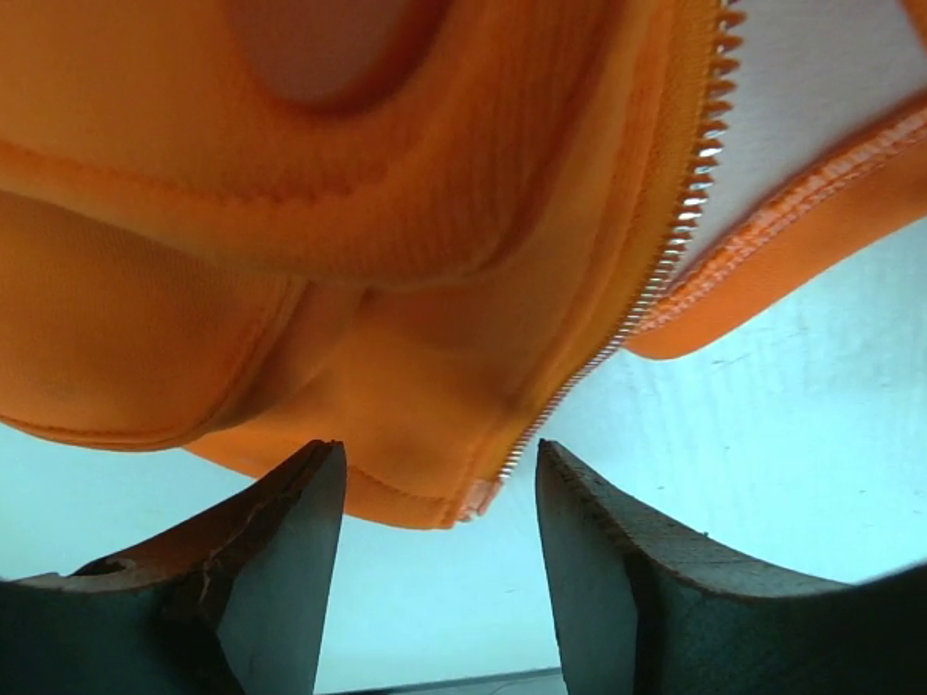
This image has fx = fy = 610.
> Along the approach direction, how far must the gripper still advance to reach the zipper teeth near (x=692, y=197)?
0.8 centimetres more.
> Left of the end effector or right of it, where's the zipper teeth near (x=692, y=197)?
It's right for the zipper teeth near (x=692, y=197).
